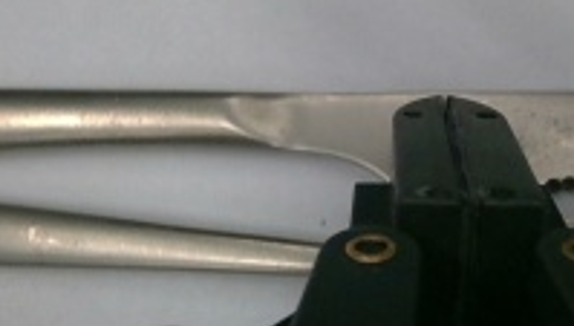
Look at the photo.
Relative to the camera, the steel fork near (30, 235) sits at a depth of 5.0 inches.
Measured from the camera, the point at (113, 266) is 4.8 inches away.
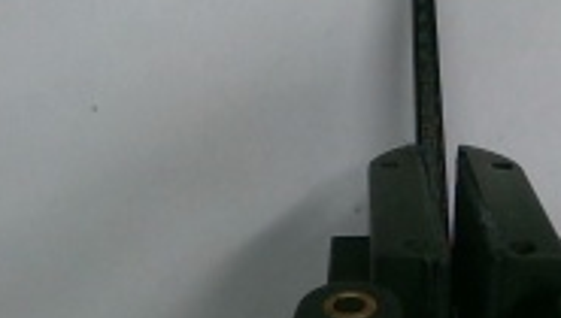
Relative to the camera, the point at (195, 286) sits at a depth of 5.0 inches.
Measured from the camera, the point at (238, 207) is 5.2 inches away.
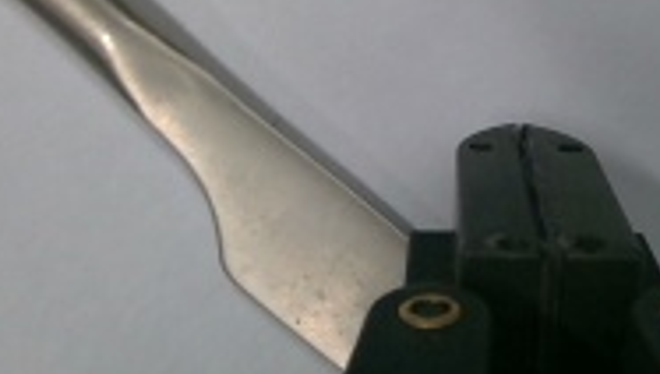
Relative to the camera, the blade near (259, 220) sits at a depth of 4.6 inches.
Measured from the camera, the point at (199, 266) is 4.6 inches away.
